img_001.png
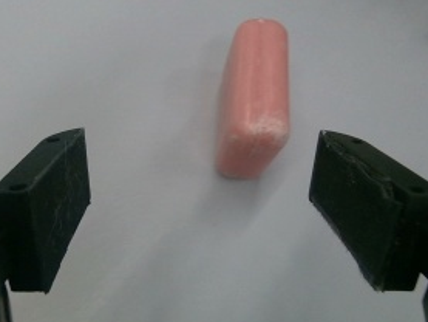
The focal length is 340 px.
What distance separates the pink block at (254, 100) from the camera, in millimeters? 162
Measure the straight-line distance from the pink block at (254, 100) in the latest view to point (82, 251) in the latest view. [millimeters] 118
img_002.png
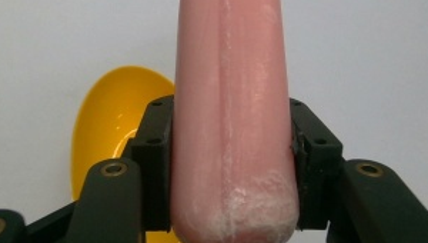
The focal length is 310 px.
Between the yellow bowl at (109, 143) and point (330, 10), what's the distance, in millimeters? 235
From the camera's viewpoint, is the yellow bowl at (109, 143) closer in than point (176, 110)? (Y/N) N
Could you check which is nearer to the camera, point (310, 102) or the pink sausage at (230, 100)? pink sausage at (230, 100)
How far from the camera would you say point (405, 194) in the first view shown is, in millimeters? 76
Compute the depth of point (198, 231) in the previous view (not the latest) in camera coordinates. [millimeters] 186
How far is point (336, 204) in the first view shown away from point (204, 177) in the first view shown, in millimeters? 109
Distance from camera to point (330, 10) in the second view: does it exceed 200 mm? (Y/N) Y
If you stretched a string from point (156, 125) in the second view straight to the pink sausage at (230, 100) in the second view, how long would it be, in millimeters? 23
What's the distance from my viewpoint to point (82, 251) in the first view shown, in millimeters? 172
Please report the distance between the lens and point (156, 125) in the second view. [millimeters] 90
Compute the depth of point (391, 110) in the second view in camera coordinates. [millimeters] 250
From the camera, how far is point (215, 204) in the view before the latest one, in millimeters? 194
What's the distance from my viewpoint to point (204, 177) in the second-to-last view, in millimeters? 200
